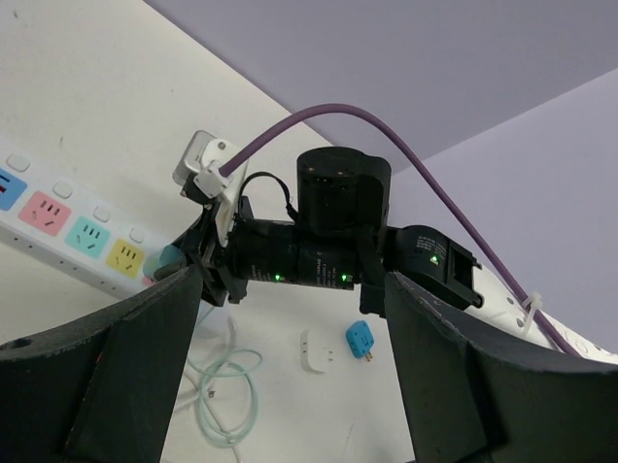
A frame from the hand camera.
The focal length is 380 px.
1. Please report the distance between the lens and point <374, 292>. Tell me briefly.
The range from the camera to point <374, 292> is 28.6 centimetres.
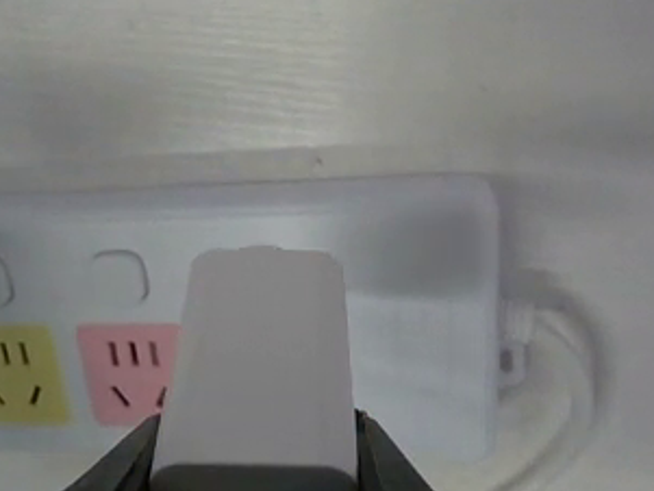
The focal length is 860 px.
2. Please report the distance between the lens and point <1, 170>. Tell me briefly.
The range from the camera to point <1, 170> is 26.4 centimetres.
